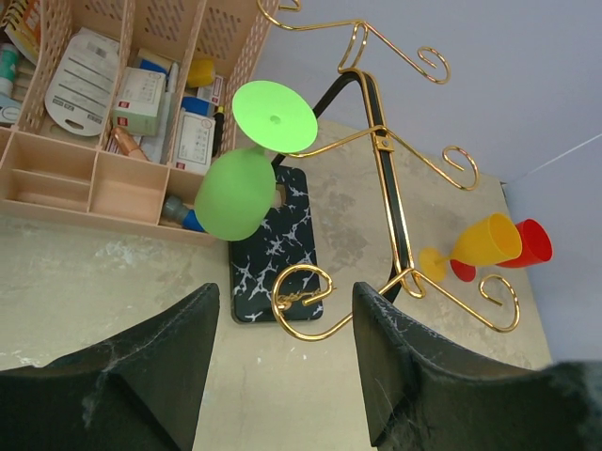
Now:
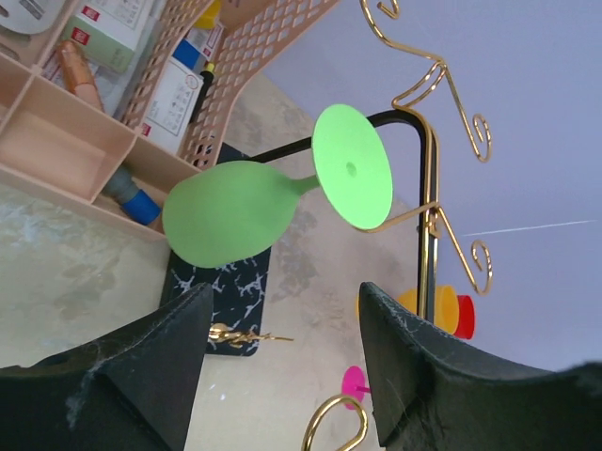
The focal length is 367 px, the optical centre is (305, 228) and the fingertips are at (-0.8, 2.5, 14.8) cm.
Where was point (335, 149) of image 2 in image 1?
[256, 109]
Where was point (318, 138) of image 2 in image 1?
[237, 105]
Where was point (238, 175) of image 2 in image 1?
[223, 161]
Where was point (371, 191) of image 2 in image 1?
[296, 129]
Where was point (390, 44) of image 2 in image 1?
[303, 29]
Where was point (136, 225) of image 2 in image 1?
[191, 233]
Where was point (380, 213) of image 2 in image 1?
[307, 140]
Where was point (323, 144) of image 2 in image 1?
[243, 108]
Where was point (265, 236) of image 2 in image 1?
[262, 197]
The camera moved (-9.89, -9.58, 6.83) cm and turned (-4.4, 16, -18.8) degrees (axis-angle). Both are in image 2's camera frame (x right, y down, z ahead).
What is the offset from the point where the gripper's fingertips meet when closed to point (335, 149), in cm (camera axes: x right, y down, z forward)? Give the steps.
In image 1: (256, 109)
Lens distortion: small
Without the rotation = (256, 109) rotated by (4.4, -16, 18.8) degrees = (195, 40)
Parallax in x = 195 - 335 = -140 px
Pixels from centre = 195 - 305 = -110 px
Depth = (focal length × move right - pixels from centre × move ahead) / parallax = (367 × (-9.89) - (-110) × 6.83) / (-140) = (-3629.63 - (-751.3)) / (-140) = -2878.33 / (-140) = 20.6 cm
Right of the camera = (x - centre x) × depth / focal length = (335 - 305) × 20.6 / 367 = 1.7 cm
Down from the camera = (y - centre y) × depth / focal length = (149 - 228) × 20.6 / 367 = -4.4 cm
Offset = (right, down, depth) - fingertips = (1.7, -4.4, 20.6) - (-0.8, 2.5, 14.8) = (2.5, -6.9, 5.8) cm
Would the fingertips close on that exact spot? no
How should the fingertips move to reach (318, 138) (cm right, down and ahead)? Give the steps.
In image 1: (237, 105)
Lens distortion: small
Without the rotation = (237, 105) rotated by (4.4, -16, 18.8) degrees = (175, 26)
Parallax in x = 175 - 318 = -143 px
Pixels from centre = 175 - 305 = -130 px
Depth = (focal length × move right - pixels from centre × move ahead) / parallax = (367 × (-9.89) - (-130) × 6.83) / (-143) = (-3629.63 - (-887.9)) / (-143) = -2741.73 / (-143) = 19.2 cm
Right of the camera = (x - centre x) × depth / focal length = (318 - 305) × 19.2 / 367 = 0.7 cm
Down from the camera = (y - centre y) × depth / focal length = (138 - 228) × 19.2 / 367 = -4.7 cm
Offset = (right, down, depth) - fingertips = (0.7, -4.7, 19.2) - (-0.8, 2.5, 14.8) = (1.5, -7.2, 4.4) cm
Would the fingertips close on that exact spot? no
